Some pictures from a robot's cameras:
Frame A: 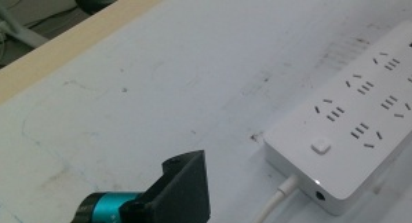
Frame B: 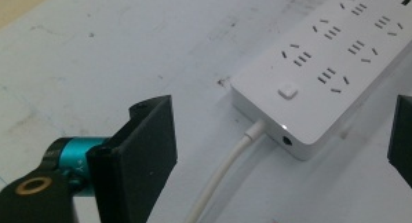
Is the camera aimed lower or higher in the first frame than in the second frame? Higher
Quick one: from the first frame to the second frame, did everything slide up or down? Up
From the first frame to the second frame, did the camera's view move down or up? Down
